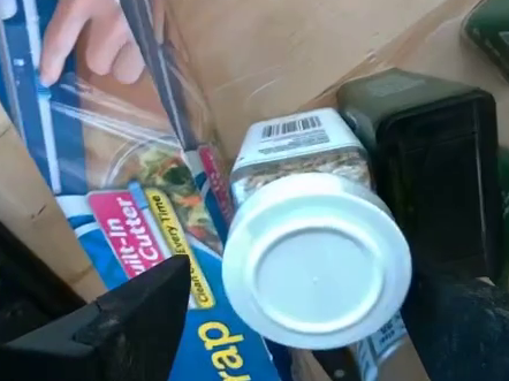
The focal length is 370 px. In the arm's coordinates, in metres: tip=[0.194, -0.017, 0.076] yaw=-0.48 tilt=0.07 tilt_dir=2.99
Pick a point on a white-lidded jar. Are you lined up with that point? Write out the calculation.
White-lidded jar: pixel (313, 263)
Where the gripper would land: (286, 267)
Gap right in the image ≈ 0.006 m
Gap up in the image ≈ 0.013 m
Image right, in the arm's axes = (cos(yaw), sin(yaw)) = (cos(-0.48), sin(-0.48)) = (0.887, -0.462)
Image up, in the arm's axes = (-sin(yaw), cos(yaw)) = (0.462, 0.887)
Move = gap right × image right + gap up × image up = 0.006 × (0.887, -0.462) + 0.013 × (0.462, 0.887) = (0.011, 0.009) m
Goal = tip + move = (0.194, -0.017) + (0.011, 0.009) = (0.205, -0.008) m
Length of the move = √(0.011² + 0.009²) = 0.014 m
Lined up (within 0.02 m)? 0.014 < 0.02, so yes
